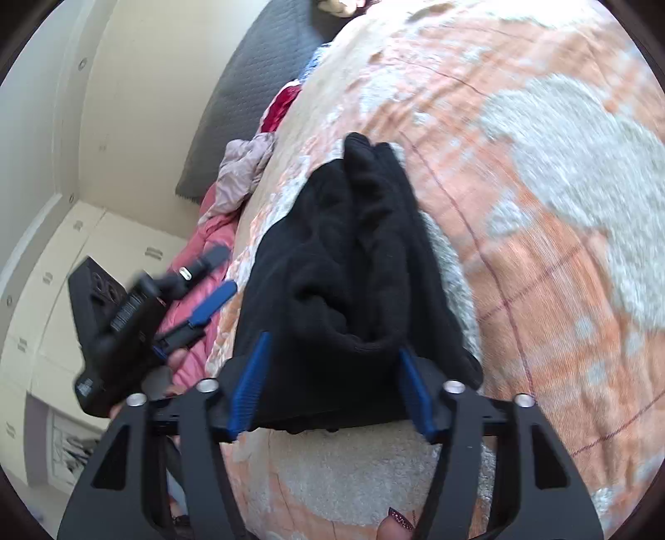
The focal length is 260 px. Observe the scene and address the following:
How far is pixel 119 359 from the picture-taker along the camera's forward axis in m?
0.122

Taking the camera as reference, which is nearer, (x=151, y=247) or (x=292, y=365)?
(x=292, y=365)

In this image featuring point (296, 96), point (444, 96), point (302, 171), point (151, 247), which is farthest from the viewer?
point (151, 247)

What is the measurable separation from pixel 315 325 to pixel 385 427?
0.283 feet

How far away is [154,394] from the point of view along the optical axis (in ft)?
0.473

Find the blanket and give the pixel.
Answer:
(561, 208)

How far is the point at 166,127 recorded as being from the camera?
173.6 cm

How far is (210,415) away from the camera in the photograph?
2.42 inches

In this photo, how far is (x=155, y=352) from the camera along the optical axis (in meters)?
0.183

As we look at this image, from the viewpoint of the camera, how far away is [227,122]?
1.678 meters

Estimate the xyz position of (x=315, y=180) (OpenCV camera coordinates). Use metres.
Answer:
(-0.014, -0.083, 0.221)

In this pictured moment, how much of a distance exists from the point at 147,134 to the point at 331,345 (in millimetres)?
2775

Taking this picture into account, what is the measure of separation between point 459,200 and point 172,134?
2.613 meters

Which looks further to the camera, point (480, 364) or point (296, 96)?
point (296, 96)

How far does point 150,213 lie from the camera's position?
2.406m

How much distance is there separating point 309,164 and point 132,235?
297.8 cm

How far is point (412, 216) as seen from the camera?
0.147 meters

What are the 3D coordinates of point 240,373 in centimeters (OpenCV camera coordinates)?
(-3.3, 3.7, 8.4)
